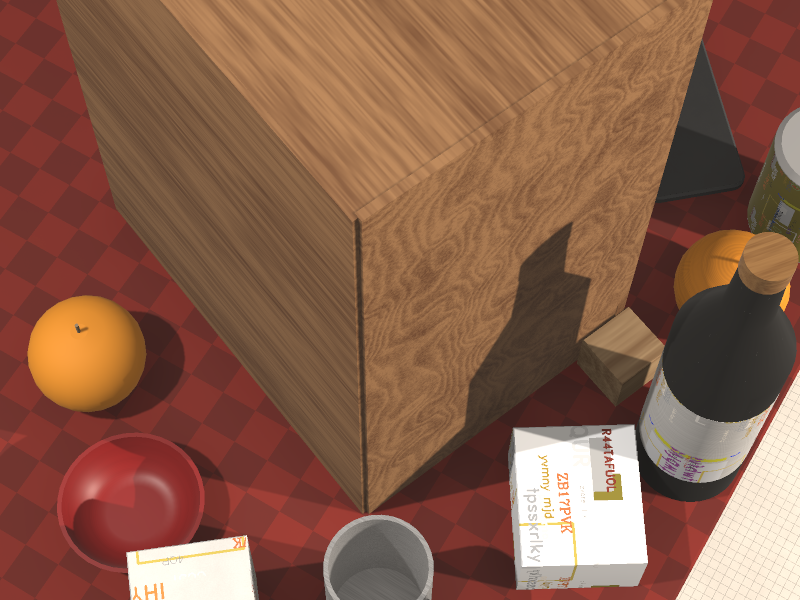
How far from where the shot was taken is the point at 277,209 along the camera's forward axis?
3.070ft

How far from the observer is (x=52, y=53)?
1380 millimetres

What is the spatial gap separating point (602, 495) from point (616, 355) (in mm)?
108

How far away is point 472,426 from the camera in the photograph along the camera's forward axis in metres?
1.226

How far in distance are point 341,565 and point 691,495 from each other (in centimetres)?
24.7

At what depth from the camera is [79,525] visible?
120.4 cm

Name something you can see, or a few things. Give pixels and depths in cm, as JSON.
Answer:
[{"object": "bottle", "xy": [719, 376], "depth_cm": 105.1}, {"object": "block", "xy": [620, 356], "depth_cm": 122.9}]

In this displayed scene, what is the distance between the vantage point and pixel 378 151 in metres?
0.852

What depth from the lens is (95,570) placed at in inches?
47.43

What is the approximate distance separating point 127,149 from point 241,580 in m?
0.289

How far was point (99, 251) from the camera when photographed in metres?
1.307

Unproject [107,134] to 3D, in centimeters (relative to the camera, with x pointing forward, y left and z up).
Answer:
(118.9, 19.5, 11.0)

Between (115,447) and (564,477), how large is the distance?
0.306 metres

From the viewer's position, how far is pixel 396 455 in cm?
116.0

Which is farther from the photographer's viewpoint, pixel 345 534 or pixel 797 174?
pixel 797 174

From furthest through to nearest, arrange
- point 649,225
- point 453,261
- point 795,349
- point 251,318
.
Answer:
point 649,225 > point 251,318 > point 795,349 > point 453,261

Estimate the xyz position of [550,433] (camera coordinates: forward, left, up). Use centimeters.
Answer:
(119.1, -10.0, -8.9)

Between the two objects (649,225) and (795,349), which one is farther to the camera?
(649,225)
